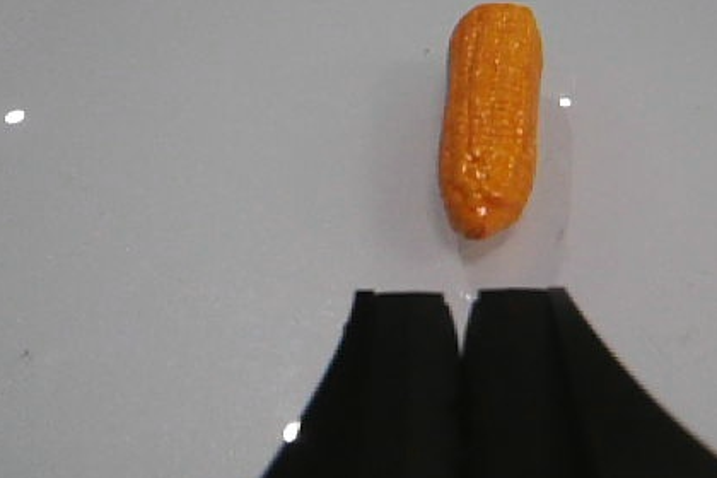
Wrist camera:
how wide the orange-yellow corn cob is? Around 3.7 cm.
